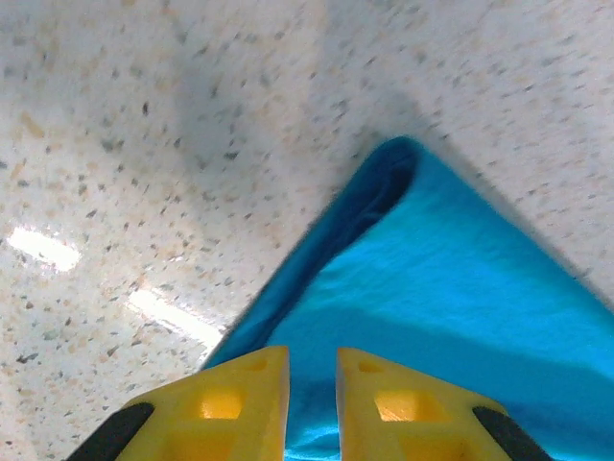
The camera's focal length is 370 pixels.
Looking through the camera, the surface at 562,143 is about 158 mm away.
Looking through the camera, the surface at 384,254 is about 139 mm away.
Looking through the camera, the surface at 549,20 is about 137 mm away.
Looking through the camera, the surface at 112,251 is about 122 mm away.
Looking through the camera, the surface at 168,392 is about 67 mm away.
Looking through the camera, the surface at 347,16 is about 118 mm away.
